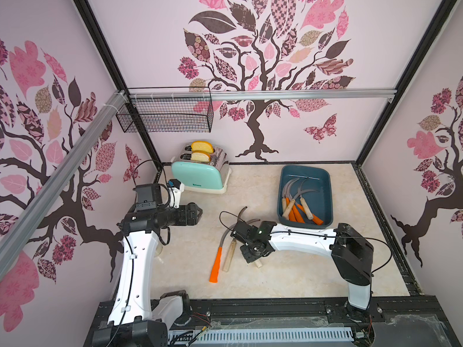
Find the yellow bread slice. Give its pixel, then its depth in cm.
(196, 145), 102.8 cm
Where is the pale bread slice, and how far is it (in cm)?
(200, 156), 99.3 cm
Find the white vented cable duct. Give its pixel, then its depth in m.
(230, 335), 0.717 m
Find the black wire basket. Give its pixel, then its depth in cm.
(134, 115), 99.8 cm
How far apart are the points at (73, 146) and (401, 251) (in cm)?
134.1
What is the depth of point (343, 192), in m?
1.112
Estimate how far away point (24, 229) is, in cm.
49.5
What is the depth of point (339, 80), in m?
0.922
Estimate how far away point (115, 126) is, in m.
0.859
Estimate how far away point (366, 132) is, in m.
1.141
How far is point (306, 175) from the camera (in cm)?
115.3
